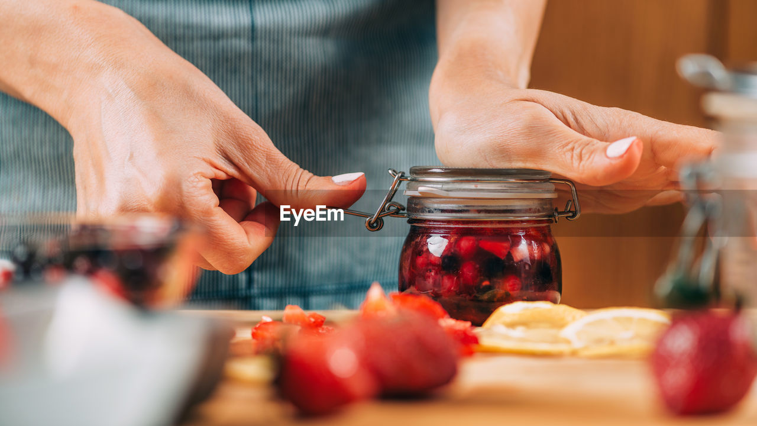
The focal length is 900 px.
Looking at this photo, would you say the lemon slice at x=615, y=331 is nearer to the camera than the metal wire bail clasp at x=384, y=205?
Yes.

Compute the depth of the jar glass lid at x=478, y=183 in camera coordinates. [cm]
It's about 50.2 centimetres away.

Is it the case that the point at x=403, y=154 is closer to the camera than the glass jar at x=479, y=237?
No.

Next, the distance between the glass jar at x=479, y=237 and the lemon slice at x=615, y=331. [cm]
It's about 8.8 centimetres.

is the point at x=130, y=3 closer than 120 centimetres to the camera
Yes.

